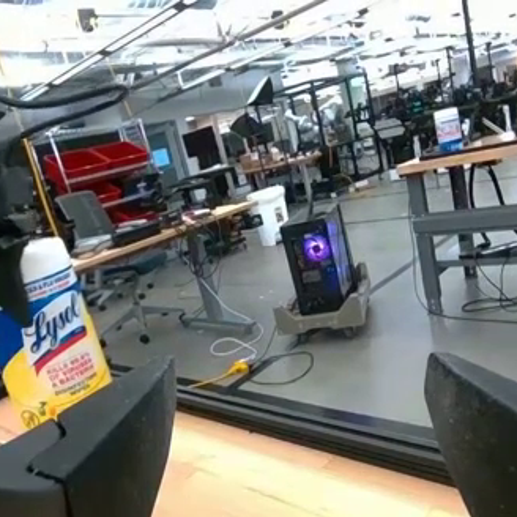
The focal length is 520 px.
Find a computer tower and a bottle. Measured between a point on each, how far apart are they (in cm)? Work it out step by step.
Computer tower: pixel (316, 241), depth ≈ 250.8 cm
Bottle: pixel (49, 353), depth ≈ 51.8 cm
Offset across the image ≈ 59.6 cm
Depth offset = 250.8 - 51.8 = 199.0 cm
Straight-line distance = sqrt(offset across the image^2 + depth offset^2) = sqrt(59.6^2 + 199.0^2) = 207.7 cm
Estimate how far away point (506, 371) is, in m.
1.96
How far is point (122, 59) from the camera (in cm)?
469.0
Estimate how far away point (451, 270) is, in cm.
305.2
